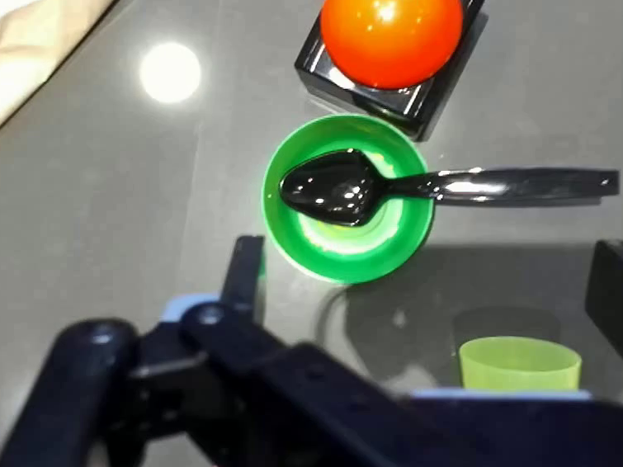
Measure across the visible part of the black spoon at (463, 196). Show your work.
Physical span: about 22.5 cm
Opposite edges: (278, 183), (578, 205)
Span in pixels = sqrt((578 - 278)^2 + (205 - 183)^2) = 301 px
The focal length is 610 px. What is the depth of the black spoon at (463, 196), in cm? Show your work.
Depth = focal length * physical span / span in pixels = 610 * 22.5 / 301 = 45.6 cm
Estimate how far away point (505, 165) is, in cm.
45.9
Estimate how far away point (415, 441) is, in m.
0.075
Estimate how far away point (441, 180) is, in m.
0.428
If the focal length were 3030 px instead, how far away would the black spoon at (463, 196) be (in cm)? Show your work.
Depth = focal length * physical span / span in pixels = 3030 * 22.5 / 301 = 226.5 cm
